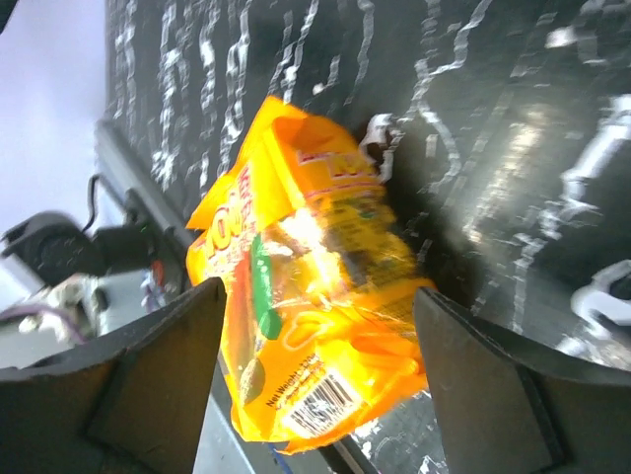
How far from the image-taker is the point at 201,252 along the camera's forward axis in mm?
240

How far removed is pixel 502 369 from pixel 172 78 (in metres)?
0.427

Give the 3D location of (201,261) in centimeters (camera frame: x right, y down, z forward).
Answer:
(-7.3, 1.2, 24.0)

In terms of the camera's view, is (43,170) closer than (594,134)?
No

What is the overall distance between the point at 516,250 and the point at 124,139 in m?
0.564

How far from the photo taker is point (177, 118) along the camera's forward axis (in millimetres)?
407

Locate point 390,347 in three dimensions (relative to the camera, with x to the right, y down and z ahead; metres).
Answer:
(0.031, 0.046, 0.169)

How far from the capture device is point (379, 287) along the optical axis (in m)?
0.170

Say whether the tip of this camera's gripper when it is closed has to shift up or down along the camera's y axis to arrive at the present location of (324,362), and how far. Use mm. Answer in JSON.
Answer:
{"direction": "down", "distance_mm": 37}

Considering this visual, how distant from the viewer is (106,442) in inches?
2.73

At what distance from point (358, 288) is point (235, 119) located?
0.214 m

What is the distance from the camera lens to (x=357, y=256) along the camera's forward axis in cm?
17.3

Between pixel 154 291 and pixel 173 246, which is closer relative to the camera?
pixel 173 246

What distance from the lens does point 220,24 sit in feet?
1.037

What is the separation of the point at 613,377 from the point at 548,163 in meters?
0.113

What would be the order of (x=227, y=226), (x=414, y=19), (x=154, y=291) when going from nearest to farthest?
1. (x=414, y=19)
2. (x=227, y=226)
3. (x=154, y=291)

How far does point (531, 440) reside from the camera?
6.4 centimetres

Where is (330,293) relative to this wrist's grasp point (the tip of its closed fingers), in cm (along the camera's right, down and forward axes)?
(0.7, 0.4, 2.3)

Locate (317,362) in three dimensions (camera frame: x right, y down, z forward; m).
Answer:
(-0.001, 0.057, 0.182)

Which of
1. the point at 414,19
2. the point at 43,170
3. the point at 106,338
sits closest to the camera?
the point at 106,338

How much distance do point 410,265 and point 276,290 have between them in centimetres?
6.5

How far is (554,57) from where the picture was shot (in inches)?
5.65

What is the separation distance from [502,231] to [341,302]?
3.03 inches

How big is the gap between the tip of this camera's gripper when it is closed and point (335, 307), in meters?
0.027

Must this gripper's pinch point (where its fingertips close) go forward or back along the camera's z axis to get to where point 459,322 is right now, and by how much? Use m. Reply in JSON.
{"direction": "back", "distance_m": 0.050}

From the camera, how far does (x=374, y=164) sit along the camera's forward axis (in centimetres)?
21.7

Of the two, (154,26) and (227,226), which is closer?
(227,226)
